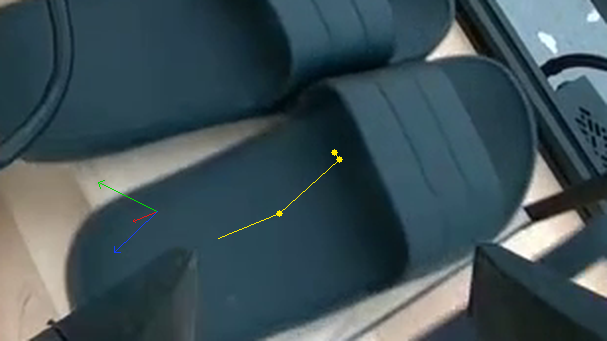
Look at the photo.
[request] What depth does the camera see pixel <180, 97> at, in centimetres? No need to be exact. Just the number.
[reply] 29
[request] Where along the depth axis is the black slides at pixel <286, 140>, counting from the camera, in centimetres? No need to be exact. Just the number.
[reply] 29
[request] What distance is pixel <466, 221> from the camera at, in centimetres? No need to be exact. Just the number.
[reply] 27
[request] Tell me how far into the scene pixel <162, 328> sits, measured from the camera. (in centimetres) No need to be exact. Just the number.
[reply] 8
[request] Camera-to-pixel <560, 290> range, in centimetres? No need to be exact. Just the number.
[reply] 9
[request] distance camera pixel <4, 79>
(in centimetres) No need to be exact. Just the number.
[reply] 26
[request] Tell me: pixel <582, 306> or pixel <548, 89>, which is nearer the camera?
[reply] pixel <582, 306>
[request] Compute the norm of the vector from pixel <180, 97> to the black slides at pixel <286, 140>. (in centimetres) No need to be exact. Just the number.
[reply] 5
